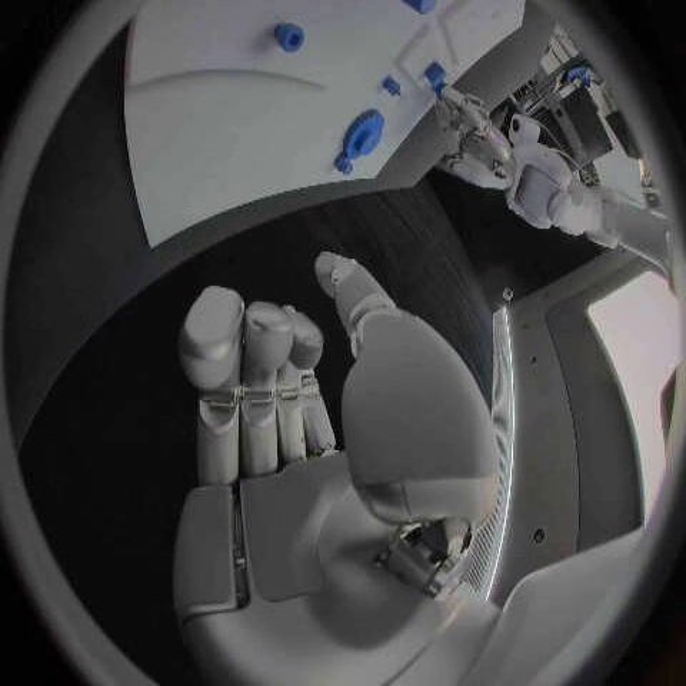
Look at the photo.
Which is the far one, pixel x=307, y=142 or pixel x=362, y=160?
Pixel x=362, y=160 is further away.
Need depth of pixel x=233, y=165 from the camera.
11.9 cm, roughly.
Quick one: depth of pixel x=429, y=160?
Maybe 47.4 cm.
What's the depth of pixel x=359, y=189 in this frame?
It's roughly 35.9 cm from the lens.
Along the viewing direction, how far away is pixel x=363, y=169?
It's roughly 28.4 cm from the lens.
the depth at pixel x=406, y=263?
The depth is 118.2 cm.
In the actual world, pixel x=429, y=160 is how far from pixel x=406, y=263?
Roughly 72.8 cm in a straight line.
